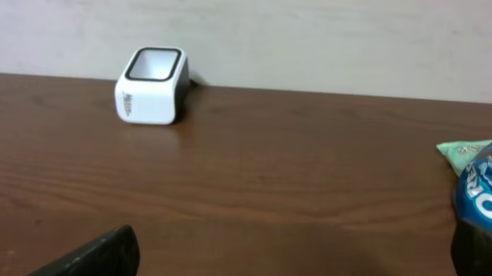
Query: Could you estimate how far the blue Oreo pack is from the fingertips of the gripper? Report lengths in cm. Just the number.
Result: 29.3
